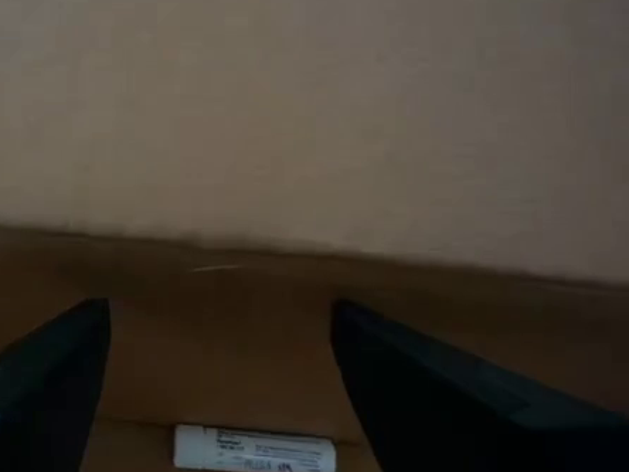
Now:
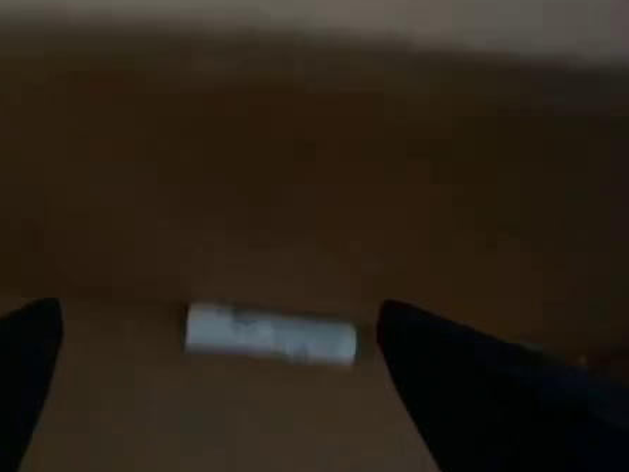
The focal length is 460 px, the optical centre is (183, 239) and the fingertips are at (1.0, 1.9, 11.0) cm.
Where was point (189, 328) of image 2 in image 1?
[176, 446]
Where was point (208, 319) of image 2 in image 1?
[195, 439]
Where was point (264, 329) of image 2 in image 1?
[247, 447]
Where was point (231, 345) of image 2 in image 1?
[217, 460]
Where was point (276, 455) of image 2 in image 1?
out of view
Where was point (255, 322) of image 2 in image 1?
[239, 441]
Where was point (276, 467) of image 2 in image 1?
out of view
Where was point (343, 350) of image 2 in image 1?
[324, 463]
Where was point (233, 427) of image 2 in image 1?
out of view
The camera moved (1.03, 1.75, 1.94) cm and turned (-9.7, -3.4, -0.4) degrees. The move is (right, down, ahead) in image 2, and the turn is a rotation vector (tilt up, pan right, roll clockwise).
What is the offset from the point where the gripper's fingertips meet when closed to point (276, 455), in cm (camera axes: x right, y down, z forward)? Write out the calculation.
Match in image 1: out of view, so can't triangulate
Depth ≈ 19.8 cm
Right of the camera = (x - centre x) * depth / focal length = (276 - 183) * 19.8 / 460 = 4.0 cm
Down from the camera = (y - centre y) * depth / focal length = (455 - 239) * 19.8 / 460 = 9.3 cm
From the fingertips = (right, down, depth) - fingertips = (4.0, 9.3, 19.8) - (1.0, 1.9, 11.0) = (3.0, 7.4, 8.8) cm
Is that point where the fingertips would close? no
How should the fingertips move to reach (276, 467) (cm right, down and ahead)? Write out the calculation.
Match in image 1: out of view, so can't triangulate
Depth ≈ 19.6 cm
Right of the camera = (x - centre x) * depth / focal length = (276 - 183) * 19.6 / 460 = 4.0 cm
Down from the camera = (y - centre y) * depth / focal length = (467 - 239) * 19.6 / 460 = 9.7 cm
From the fingertips = (right, down, depth) - fingertips = (4.0, 9.7, 19.6) - (1.0, 1.9, 11.0) = (3.0, 7.8, 8.6) cm
Is that point where the fingertips would close? no
